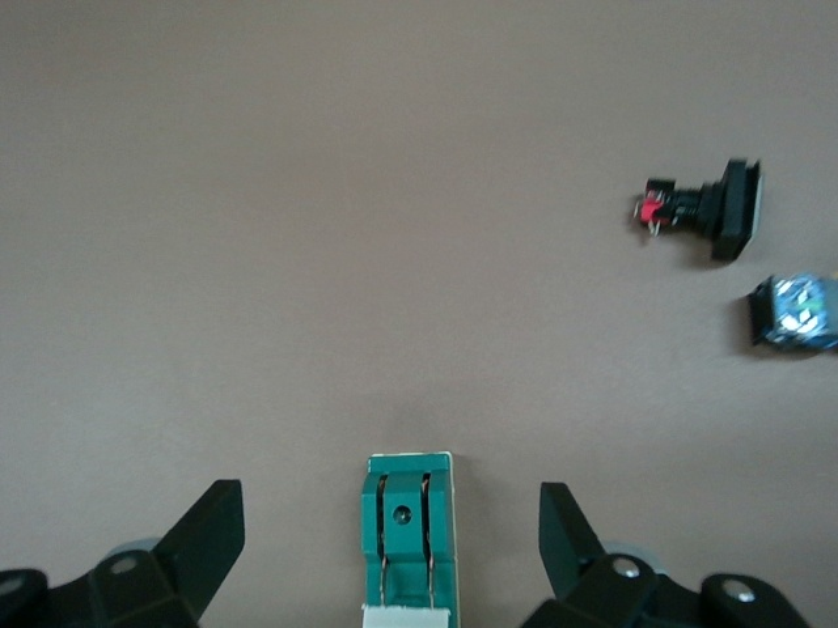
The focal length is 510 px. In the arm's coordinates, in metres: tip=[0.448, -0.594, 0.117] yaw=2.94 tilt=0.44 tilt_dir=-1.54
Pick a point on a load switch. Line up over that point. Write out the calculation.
Load switch: pixel (409, 529)
Spot straight below the gripper: (420, 506)
Error right in the image ≈ -0.005 m
Error up in the image ≈ -0.010 m
Image right, in the arm's axes = (cos(yaw), sin(yaw)) = (cos(2.94), sin(2.94)) = (-0.980, 0.200)
Image up, in the arm's axes = (-sin(yaw), cos(yaw)) = (-0.200, -0.980)
Move = error right × image right + error up × image up = -0.005 × (-0.980, 0.200) + (-0.010) × (-0.200, -0.980) = (0.007, 0.009) m
New position = tip + move = (0.448, -0.594) + (0.007, 0.009) = (0.455, -0.585) m
Length of the move = √(0.007² + 0.009²) = 0.011 m
Lined up before moving (within 0.02 m)? 0.011 < 0.02, so yes
